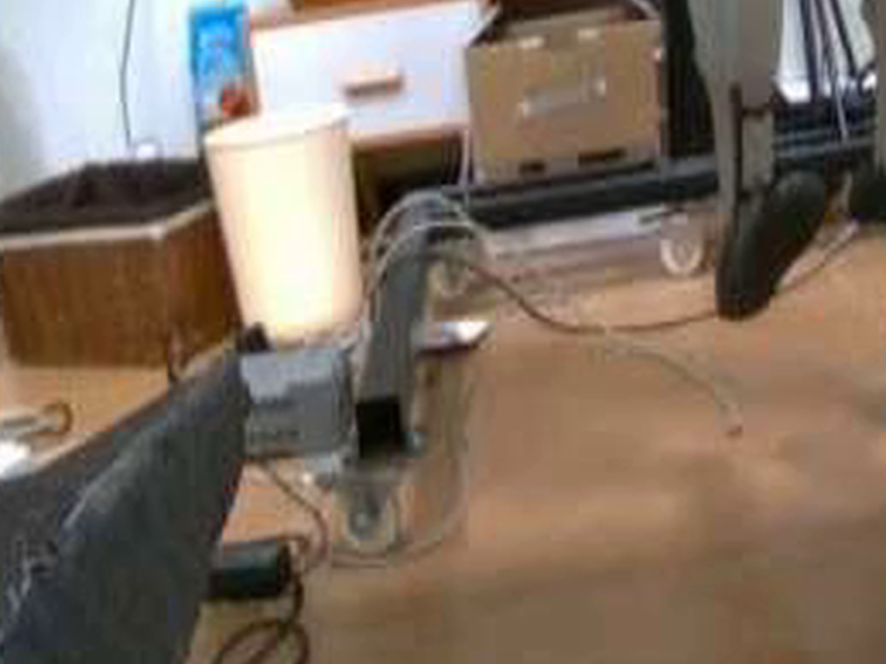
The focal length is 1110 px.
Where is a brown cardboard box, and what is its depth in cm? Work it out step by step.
Pixel: (562, 87)
Opposite edges: (470, 102), (657, 78)
Size in pixels = √((657 − 470)² + (102 − 78)²) = 189 px
Physical size ≈ 34.9 cm
Distance from the camera = focal length × physical size / size in pixels = 1110 × 34.9 / 189 = 205.0 cm
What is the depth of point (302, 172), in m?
1.779
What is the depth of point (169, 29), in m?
2.496
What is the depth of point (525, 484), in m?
1.336
